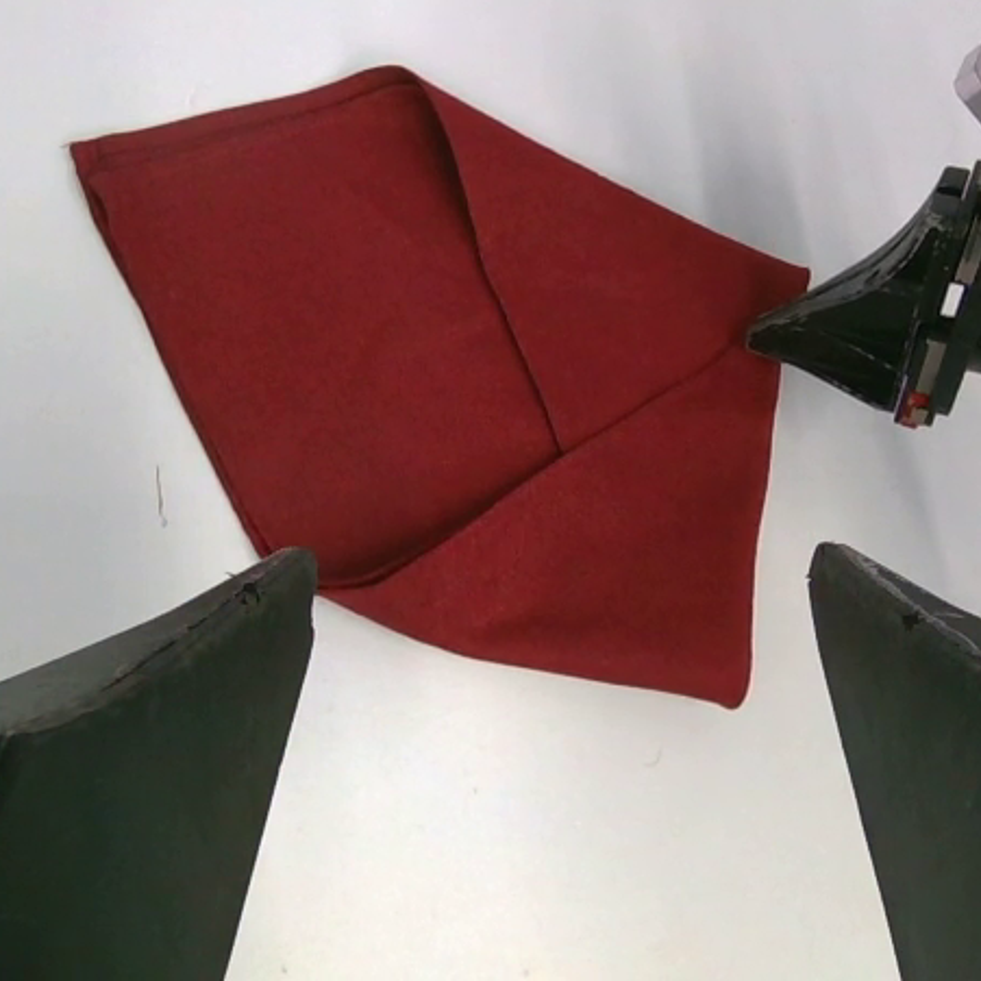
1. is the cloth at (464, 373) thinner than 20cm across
No
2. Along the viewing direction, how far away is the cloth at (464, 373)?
40.3cm
